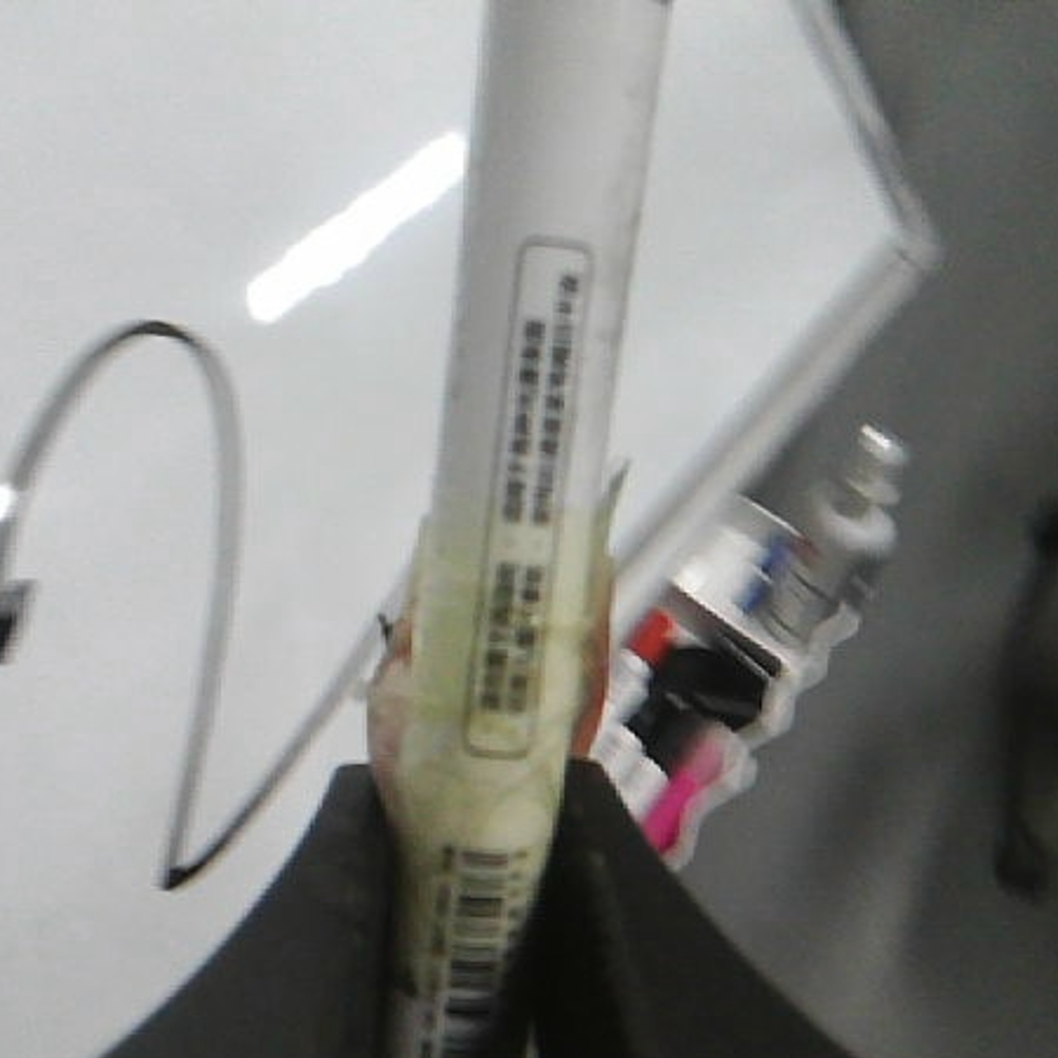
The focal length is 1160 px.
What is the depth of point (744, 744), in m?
0.54
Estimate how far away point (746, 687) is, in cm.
55.4
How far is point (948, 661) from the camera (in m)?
1.40
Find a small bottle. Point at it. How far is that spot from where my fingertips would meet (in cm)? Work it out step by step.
Where the fingertips would meet: pixel (467, 847), depth ≈ 11.6 cm
Small bottle: pixel (849, 534), depth ≈ 57.5 cm
Ahead = object depth - fingertip depth = 57.5 - 11.6 = 45.9 cm
Right of the fingertips ≈ 18.7 cm
Down from the fingertips ≈ -2.4 cm
Total distance = √(ahead² + right² + down²) = √(45.9² + 18.7² + (-2.4)²) = 49.6 cm
